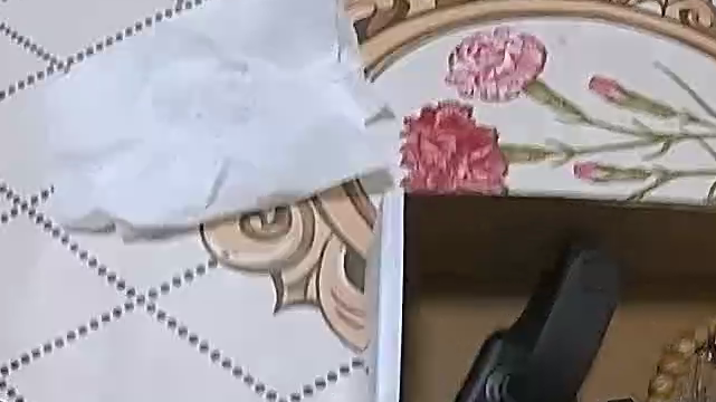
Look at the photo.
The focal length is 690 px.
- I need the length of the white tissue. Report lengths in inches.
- Approx. 5.1 inches
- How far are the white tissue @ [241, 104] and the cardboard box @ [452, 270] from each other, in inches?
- Approx. 4.1 inches
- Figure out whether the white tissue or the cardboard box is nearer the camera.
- The cardboard box
